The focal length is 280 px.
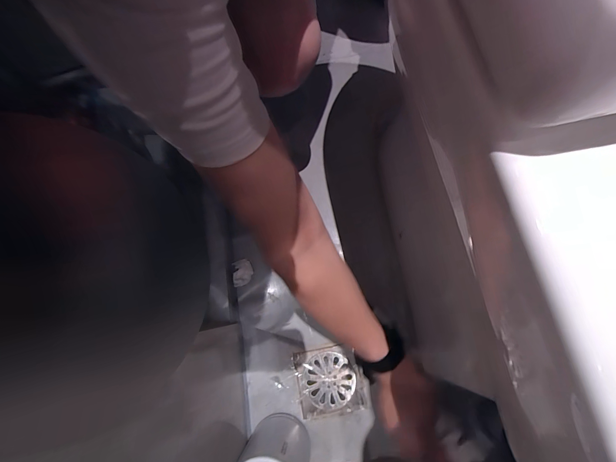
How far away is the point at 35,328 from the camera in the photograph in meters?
0.215

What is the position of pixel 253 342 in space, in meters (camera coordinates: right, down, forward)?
(-0.093, 0.190, 0.486)

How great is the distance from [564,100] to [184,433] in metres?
0.589

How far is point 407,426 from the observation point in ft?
1.146

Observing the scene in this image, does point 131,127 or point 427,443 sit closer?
point 427,443

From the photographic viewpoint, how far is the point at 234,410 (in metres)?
0.512

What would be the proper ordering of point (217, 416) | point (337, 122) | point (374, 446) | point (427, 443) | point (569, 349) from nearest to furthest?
point (569, 349) < point (427, 443) < point (374, 446) < point (217, 416) < point (337, 122)

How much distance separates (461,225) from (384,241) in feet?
0.971

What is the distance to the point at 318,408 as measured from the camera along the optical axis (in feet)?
1.509

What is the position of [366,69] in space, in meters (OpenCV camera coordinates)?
(0.125, -0.347, 0.610)

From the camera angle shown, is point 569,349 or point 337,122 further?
point 337,122

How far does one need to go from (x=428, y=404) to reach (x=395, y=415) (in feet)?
0.144

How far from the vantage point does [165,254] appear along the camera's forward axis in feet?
1.474

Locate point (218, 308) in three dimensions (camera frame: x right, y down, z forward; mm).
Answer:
(-148, 129, 471)

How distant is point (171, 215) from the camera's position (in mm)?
477

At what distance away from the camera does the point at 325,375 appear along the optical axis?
470mm

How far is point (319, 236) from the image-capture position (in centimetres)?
29.6

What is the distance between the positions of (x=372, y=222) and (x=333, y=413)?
13.22 inches

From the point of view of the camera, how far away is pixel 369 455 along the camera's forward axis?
1.429 ft

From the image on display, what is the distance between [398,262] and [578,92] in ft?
1.404

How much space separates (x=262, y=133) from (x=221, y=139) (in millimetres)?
32

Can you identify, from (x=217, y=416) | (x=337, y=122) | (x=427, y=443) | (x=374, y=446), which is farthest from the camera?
(x=337, y=122)

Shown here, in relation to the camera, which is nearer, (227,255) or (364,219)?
(227,255)
